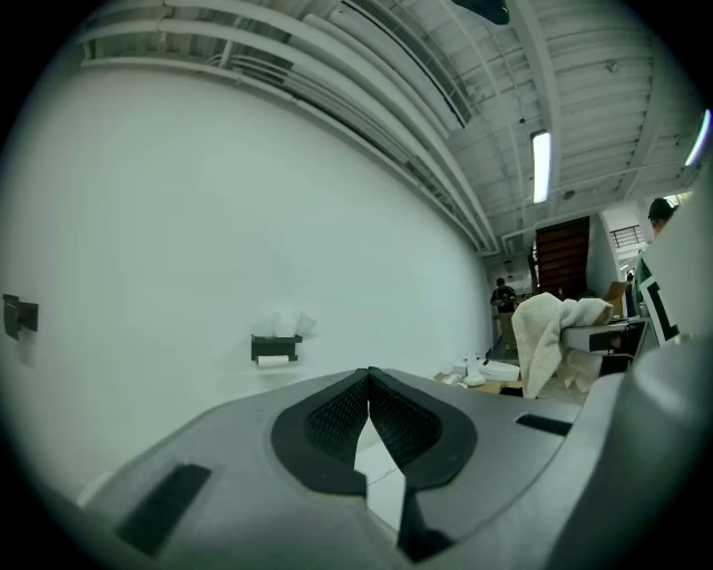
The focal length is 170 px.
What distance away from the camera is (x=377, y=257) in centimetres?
105.7

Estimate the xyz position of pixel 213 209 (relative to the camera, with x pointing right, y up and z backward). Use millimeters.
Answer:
(-568, 297, -497)

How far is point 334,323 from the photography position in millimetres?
785

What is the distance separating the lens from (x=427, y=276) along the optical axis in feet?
4.792

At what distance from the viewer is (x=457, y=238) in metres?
2.370

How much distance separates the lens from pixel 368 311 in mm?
937

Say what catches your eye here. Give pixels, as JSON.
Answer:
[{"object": "cloth", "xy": [552, 335]}]

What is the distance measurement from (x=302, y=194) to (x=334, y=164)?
39.3cm

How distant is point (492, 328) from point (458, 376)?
11.027 feet

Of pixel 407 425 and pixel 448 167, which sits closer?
pixel 407 425

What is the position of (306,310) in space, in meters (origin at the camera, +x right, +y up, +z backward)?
(-0.231, -0.103, -0.707)

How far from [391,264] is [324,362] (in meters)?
0.756

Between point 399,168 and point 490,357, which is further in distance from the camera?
point 490,357

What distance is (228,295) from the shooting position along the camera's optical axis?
1.685 feet

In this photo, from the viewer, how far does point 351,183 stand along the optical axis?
1023mm

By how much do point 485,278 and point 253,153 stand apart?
4.545 m

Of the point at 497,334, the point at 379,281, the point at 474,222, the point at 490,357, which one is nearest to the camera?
the point at 379,281

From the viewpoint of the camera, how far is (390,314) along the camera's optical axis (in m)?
1.052
